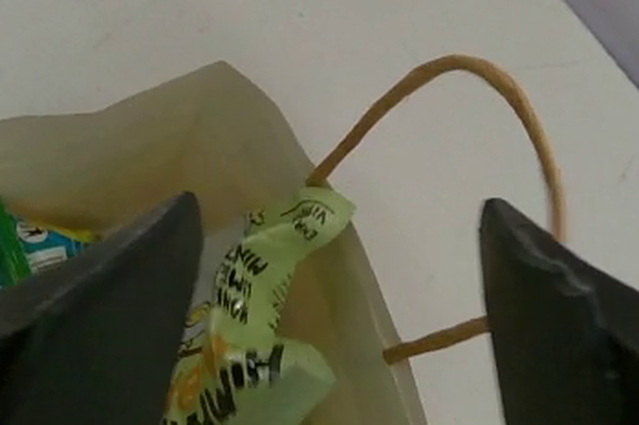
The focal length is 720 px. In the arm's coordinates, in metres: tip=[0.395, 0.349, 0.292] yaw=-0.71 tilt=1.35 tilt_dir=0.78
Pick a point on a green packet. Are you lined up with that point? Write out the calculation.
Green packet: pixel (251, 385)
Spot straight below the gripper: (259, 296)
Offset right in the picture ~ 0.001 m
Offset up in the picture ~ -0.026 m
Picture right, in the arm's axes = (cos(yaw), sin(yaw)) = (cos(-0.71), sin(-0.71)) = (0.758, -0.652)
Picture up, in the arm's axes = (-sin(yaw), cos(yaw)) = (0.652, 0.758)
Move = offset right * picture right + offset up * picture up = 0.001 * (0.758, -0.652) + (-0.026) * (0.652, 0.758) = (-0.016, -0.020) m
Target = tip + move = (0.395, 0.349) + (-0.016, -0.020) = (0.379, 0.329) m
Length of the move = sqrt((-0.016)**2 + (-0.020)**2) = 0.026 m
Lined up (within 0.02 m)? 0.026 >= 0.02, so no
